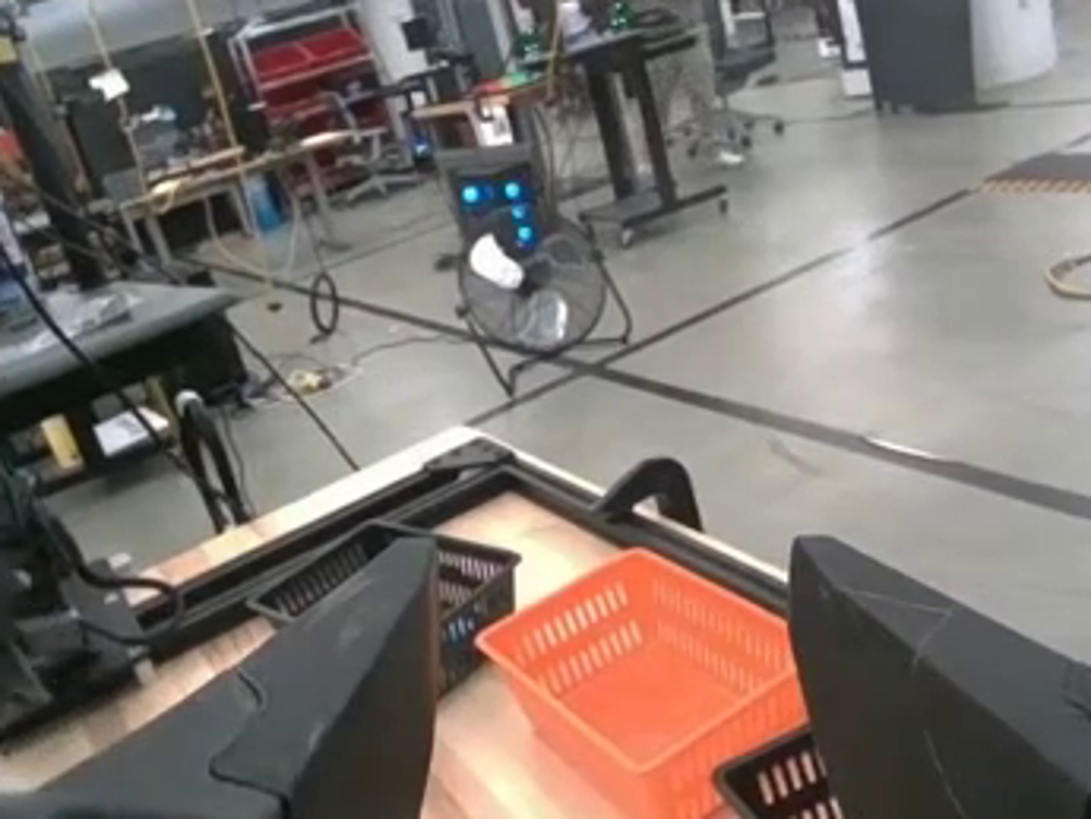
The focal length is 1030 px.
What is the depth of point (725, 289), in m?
3.94
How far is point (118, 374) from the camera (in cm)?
115.0
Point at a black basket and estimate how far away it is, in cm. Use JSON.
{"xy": [472, 567], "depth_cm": 64.8}
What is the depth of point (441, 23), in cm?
481.1
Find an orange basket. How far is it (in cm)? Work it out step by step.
Pixel: (643, 659)
Edge pixels: (564, 756), (730, 595)
Size in the image = √((730 - 564)² + (756 - 595)²) = 231 px
Physical size ≈ 11.8 cm
Distance = focal length · physical size / size in the image = 1030 · 11.8 / 231 = 52.6 cm
